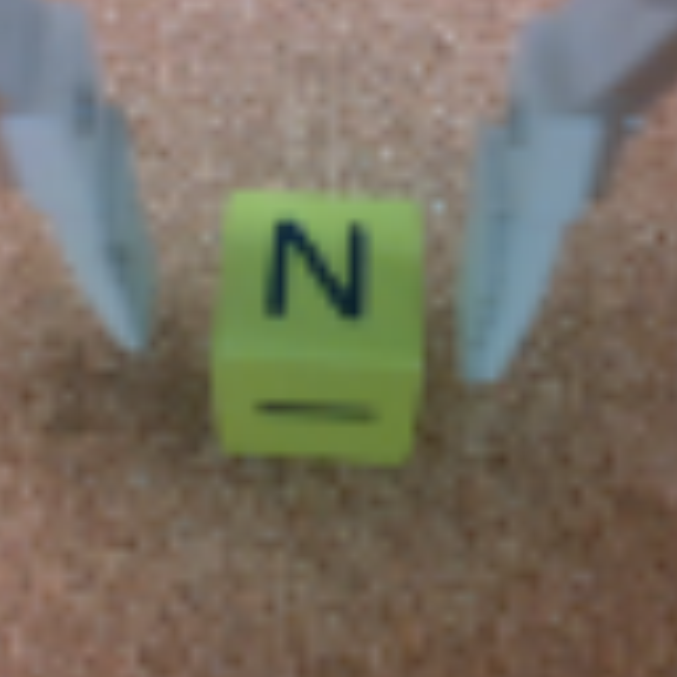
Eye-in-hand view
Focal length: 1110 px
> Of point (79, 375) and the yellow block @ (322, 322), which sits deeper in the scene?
point (79, 375)
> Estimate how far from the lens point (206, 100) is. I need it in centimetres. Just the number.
24.9
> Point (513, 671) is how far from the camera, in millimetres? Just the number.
184
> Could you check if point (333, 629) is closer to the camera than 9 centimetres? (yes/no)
No
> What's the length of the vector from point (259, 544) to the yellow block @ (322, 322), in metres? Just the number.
0.043
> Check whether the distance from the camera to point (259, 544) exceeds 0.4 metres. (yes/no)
No
